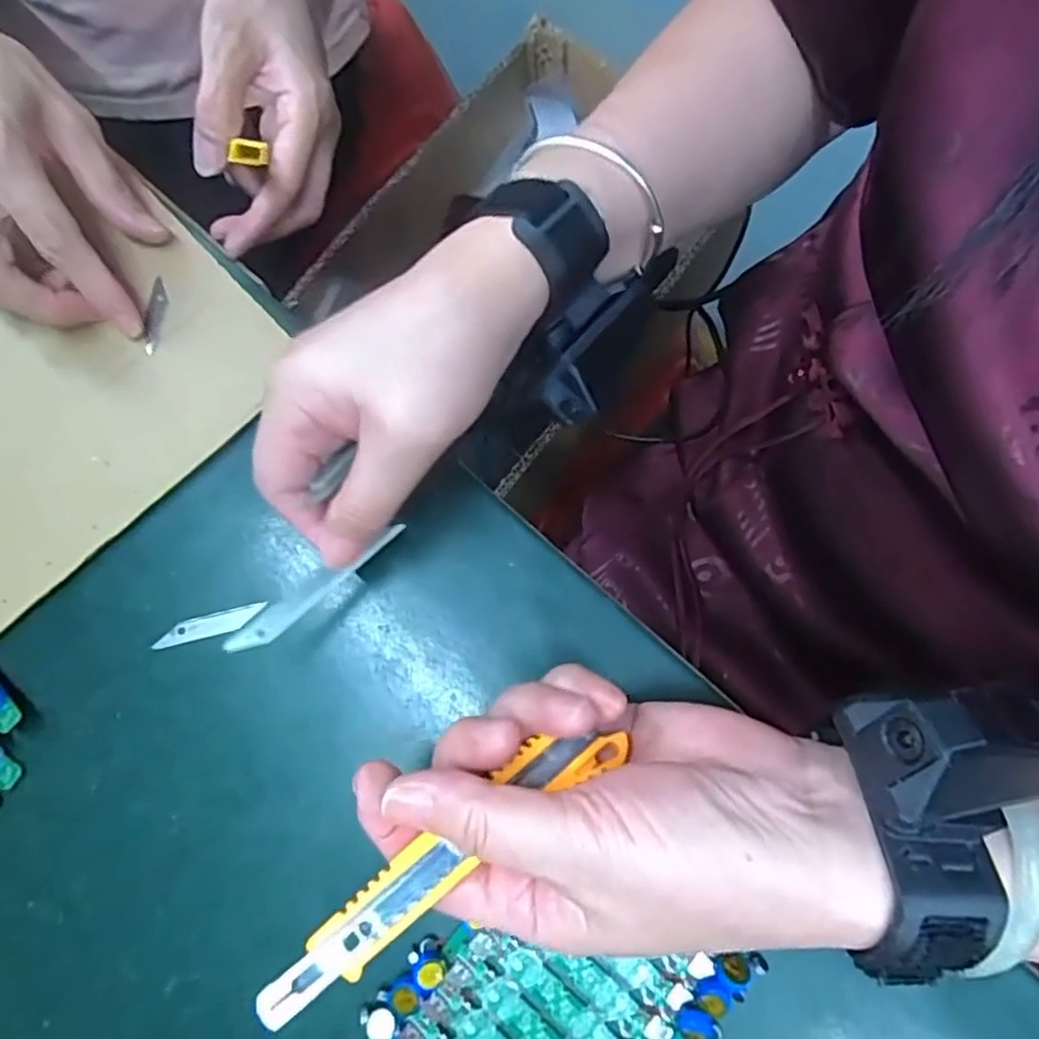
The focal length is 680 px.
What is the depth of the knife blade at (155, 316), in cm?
33.6
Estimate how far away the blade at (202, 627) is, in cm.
29.7
